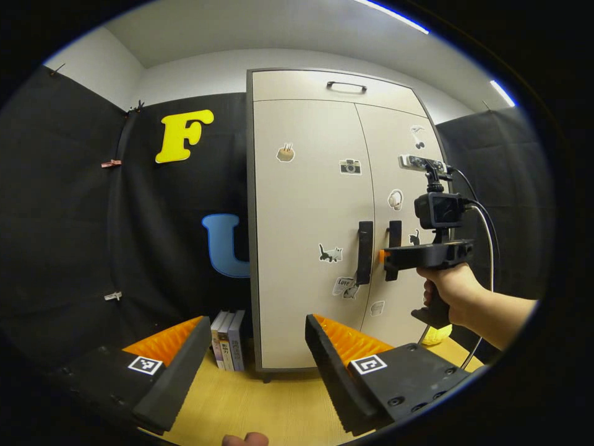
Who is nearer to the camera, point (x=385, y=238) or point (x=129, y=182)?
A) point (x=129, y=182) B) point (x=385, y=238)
B)

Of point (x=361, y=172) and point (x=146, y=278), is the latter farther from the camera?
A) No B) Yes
B)

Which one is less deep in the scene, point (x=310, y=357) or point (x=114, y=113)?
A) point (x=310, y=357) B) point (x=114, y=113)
A)

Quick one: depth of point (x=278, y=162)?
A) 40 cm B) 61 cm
A)

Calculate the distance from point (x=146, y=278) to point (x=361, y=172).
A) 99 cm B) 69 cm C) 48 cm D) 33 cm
A)

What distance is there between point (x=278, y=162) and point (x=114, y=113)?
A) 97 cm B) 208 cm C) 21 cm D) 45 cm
A)

